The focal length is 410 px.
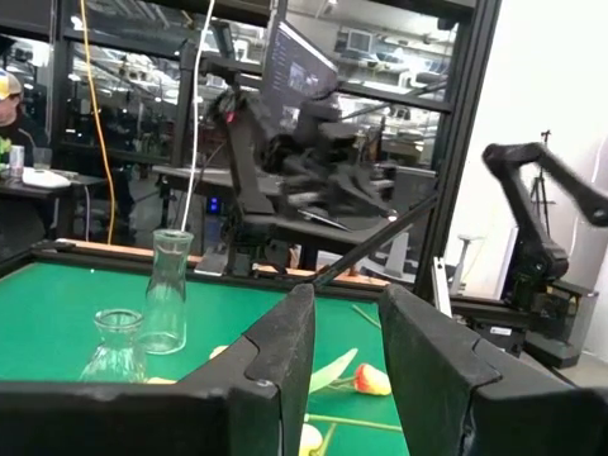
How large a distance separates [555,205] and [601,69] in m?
1.103

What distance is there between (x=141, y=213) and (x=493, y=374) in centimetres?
353.9

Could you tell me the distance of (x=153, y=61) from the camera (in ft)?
11.100

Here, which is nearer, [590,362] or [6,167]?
[6,167]

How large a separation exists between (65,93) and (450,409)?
12.388 ft

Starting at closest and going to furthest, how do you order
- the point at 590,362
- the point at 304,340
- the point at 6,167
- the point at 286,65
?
the point at 304,340, the point at 286,65, the point at 6,167, the point at 590,362

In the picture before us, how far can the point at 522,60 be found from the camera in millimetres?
3207

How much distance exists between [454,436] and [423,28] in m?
3.989

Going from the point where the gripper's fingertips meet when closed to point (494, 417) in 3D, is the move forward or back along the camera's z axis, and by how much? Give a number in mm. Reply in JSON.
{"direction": "back", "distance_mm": 58}

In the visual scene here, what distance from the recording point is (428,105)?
3558 millimetres

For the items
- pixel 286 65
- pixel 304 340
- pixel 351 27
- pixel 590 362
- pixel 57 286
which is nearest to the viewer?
pixel 304 340

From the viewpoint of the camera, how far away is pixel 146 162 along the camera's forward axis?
11.365ft

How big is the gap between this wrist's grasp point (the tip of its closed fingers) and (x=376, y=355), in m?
0.511

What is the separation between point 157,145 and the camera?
3.457 metres

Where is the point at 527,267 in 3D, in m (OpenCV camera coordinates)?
(0.464, 0.083, 0.839)

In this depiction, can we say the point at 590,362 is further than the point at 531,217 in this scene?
Yes

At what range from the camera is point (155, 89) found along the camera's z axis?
11.202 feet

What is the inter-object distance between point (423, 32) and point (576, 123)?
1.459 m

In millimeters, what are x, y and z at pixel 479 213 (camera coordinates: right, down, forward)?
(1445, -120, 3352)

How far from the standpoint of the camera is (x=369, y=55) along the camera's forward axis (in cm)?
355.6

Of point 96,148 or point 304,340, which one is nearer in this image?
point 304,340

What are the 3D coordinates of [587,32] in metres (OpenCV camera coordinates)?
(2.139, -1.479, 3.051)

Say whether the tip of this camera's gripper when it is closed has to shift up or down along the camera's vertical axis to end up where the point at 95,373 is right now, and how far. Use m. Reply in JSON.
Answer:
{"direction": "down", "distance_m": 0.094}

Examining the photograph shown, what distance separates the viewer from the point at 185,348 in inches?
20.29

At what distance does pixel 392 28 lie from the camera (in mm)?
3516

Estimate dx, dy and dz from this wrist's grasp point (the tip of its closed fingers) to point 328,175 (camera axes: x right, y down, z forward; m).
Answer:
(0.021, -0.090, 0.436)

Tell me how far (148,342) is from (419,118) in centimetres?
352.4
